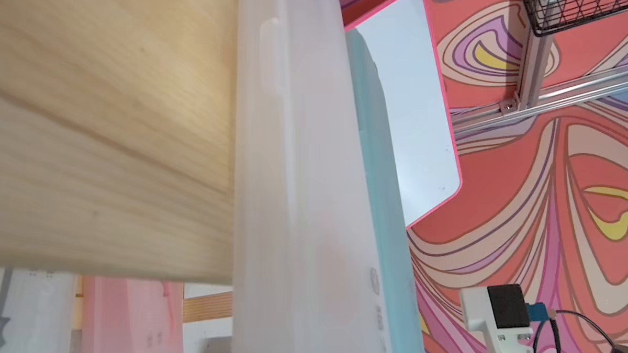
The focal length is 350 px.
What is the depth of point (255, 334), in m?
0.075
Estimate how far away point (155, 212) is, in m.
0.066
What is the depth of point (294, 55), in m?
0.108
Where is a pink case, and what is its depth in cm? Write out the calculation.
Pixel: (131, 328)
Opposite edges: (82, 340), (182, 341)
Size in pixels = √((182 - 82)² + (341 - 340)²) = 100 px
Physical size ≈ 7.7 cm
Distance from the camera = focal length · physical size / size in pixels = 350 · 7.7 / 100 = 26.9 cm
